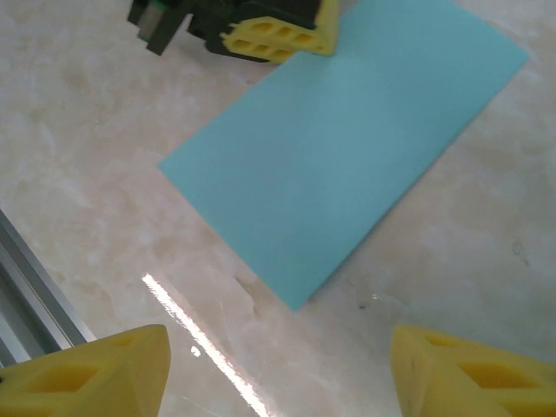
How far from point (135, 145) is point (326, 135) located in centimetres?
12.3

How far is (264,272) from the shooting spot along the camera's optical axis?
168mm

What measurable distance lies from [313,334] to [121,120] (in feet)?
0.593

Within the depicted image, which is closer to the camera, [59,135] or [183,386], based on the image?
[183,386]

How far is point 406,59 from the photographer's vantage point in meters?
0.196

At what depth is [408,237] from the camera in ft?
0.596

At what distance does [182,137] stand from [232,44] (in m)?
0.071

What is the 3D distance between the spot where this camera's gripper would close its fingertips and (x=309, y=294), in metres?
0.077

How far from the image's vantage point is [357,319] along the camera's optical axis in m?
0.178

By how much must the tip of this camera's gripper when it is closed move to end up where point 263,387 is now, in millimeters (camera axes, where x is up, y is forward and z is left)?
(-57, 85, 8)

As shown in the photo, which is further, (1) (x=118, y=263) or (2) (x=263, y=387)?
(1) (x=118, y=263)

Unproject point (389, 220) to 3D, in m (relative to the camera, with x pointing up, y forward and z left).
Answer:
(-0.004, 0.185, -0.060)

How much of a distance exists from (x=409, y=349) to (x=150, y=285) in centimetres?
15.9

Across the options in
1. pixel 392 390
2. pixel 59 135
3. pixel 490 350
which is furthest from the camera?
pixel 59 135

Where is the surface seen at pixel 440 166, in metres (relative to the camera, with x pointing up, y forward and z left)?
(0.025, 0.186, -0.089)

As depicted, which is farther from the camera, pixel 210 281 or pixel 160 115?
pixel 160 115

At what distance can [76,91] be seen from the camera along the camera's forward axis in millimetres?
236

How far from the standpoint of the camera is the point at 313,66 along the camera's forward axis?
18.8cm

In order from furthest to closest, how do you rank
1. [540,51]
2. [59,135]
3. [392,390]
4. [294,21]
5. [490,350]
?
1. [59,135]
2. [540,51]
3. [392,390]
4. [294,21]
5. [490,350]

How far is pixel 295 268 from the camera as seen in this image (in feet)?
0.558

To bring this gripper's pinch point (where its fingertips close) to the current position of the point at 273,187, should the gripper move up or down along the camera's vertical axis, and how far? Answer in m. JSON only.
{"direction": "up", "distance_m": 0.048}

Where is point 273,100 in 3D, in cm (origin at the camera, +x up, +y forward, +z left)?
(6.0, 18.4, 0.3)

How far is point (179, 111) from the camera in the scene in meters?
0.219

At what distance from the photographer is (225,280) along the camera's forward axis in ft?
0.632

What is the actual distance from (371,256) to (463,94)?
0.106m

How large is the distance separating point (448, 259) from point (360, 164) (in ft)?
0.220

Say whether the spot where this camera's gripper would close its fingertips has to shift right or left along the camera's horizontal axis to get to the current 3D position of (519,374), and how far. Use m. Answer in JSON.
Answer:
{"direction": "right", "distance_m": 0.046}
